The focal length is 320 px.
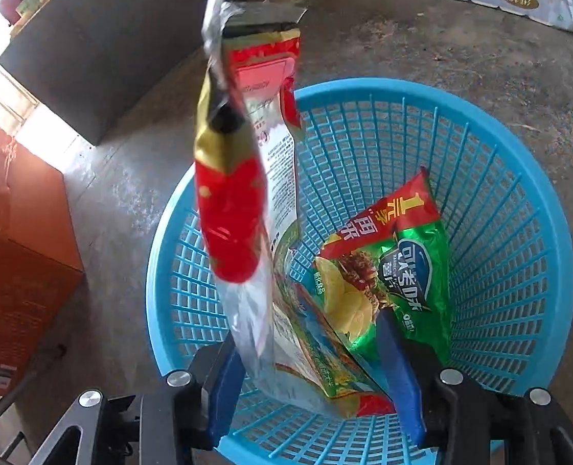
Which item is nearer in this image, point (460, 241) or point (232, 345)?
point (232, 345)

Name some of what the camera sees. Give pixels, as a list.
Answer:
- green chip packet (392, 283)
- blue mesh basket (535, 231)

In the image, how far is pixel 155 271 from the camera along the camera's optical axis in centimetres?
19.1

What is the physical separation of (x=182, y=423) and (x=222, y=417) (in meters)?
0.013

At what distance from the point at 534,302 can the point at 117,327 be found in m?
0.561

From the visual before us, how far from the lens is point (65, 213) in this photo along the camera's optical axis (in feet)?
2.113

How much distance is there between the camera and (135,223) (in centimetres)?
54.0

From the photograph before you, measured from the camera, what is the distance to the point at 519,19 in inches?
17.23

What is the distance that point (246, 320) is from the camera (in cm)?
8.7

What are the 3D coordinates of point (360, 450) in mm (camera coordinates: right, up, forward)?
(39, -123, 143)

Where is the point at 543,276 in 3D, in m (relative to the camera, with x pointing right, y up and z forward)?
(0.133, -0.022, 0.123)

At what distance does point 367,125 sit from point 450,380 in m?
0.188

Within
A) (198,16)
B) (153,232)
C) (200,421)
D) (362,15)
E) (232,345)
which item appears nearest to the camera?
(200,421)

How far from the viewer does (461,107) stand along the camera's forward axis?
158 millimetres

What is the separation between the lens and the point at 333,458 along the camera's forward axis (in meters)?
0.141

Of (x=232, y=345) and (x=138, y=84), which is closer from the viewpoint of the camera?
(x=232, y=345)

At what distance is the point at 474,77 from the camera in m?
0.413

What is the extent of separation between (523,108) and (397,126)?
0.351 metres
